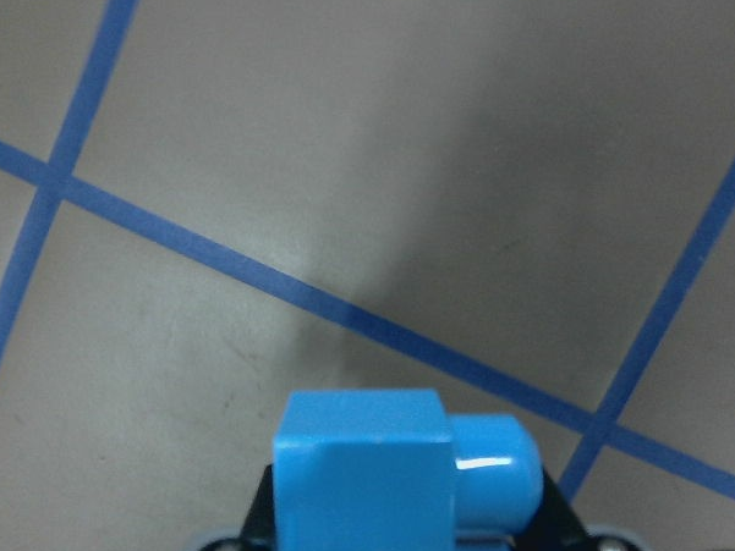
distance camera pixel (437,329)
Looks like 23.0 cm.
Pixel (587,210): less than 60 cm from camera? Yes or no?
yes
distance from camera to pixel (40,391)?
Roughly 22.8 cm from the viewpoint.
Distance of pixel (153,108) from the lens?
Estimated at 21.6 cm.
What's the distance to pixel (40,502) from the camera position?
The depth is 23.5 cm.
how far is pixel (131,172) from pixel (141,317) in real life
About 5.7 cm, straight-line.
